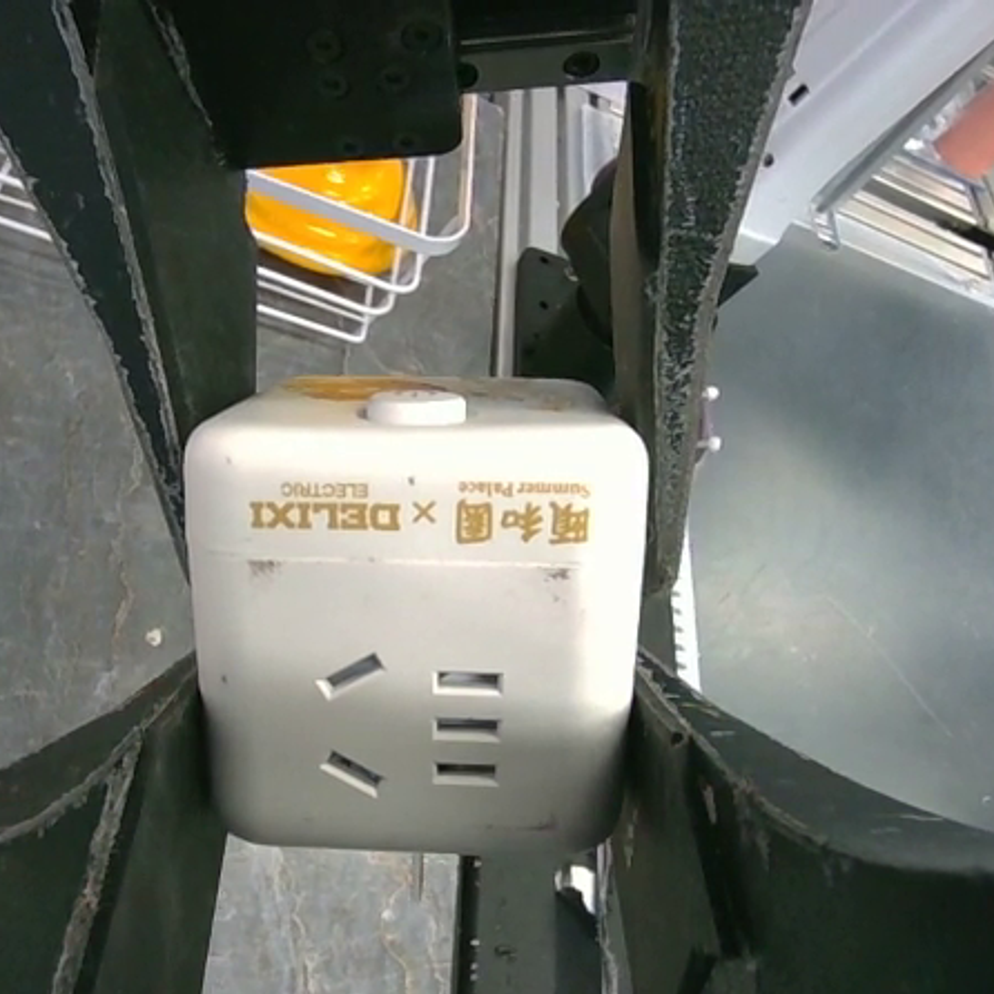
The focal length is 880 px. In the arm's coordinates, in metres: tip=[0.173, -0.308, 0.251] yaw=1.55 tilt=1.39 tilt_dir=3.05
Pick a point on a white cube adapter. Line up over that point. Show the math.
White cube adapter: at (420, 547)
Where the gripper would land: (419, 647)
Gap right in the picture ≈ -0.016 m
Gap up in the picture ≈ -0.007 m (measured parallel to the ground, though from here the point appears above the landing spot)
Picture right, in the arm's axes = (cos(yaw), sin(yaw)) = (cos(1.55), sin(1.55)) = (0.021, 1.000)
Picture up, in the arm's axes = (-sin(yaw), cos(yaw)) = (-1.000, 0.021)
Move = gap right × picture right + gap up × picture up = -0.016 × (0.021, 1.000) + (-0.007) × (-1.000, 0.021) = (0.007, -0.016) m
New position = tip + move = (0.173, -0.308) + (0.007, -0.016) = (0.180, -0.324) m
Distance to move = √(0.007² + (-0.016)²) = 0.017 m
Lined up before moving (within 0.02 m)? 0.017 < 0.02, so yes
